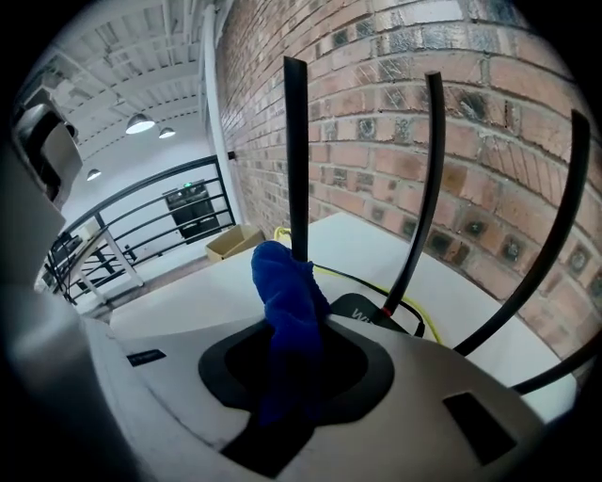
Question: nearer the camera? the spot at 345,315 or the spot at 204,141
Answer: spot at 345,315

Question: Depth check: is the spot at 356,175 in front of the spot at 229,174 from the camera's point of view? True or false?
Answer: True.

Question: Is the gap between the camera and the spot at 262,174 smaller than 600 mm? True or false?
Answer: False.

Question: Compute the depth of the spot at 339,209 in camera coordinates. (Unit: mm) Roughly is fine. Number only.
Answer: 411

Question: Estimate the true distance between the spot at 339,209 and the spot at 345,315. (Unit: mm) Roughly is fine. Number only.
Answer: 344

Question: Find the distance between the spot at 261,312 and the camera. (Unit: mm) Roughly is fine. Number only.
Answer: 173

